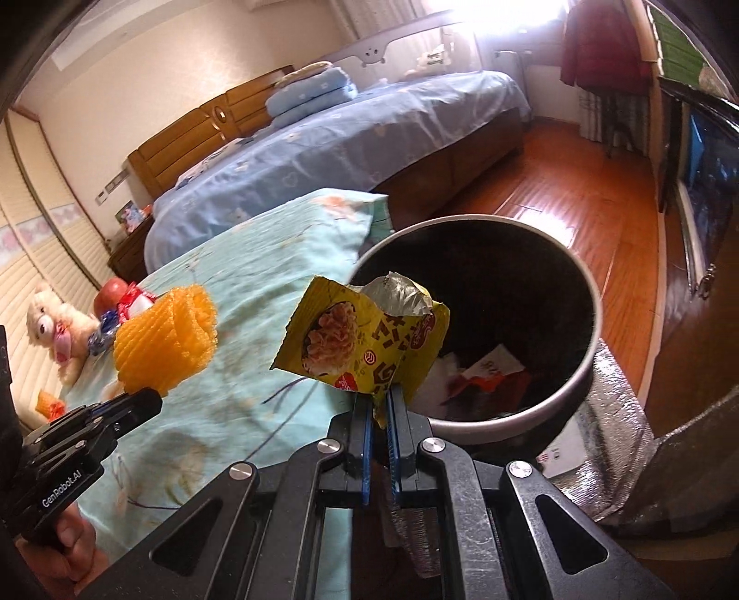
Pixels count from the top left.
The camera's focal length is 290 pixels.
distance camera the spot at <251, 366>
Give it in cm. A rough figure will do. about 18 cm
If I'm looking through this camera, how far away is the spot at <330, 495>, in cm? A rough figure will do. about 7 cm
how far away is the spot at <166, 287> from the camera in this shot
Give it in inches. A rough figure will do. about 14 in
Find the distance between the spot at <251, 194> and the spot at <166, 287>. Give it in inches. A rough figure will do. about 12 in
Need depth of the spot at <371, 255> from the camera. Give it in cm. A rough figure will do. about 25 cm
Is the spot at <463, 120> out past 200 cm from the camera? no
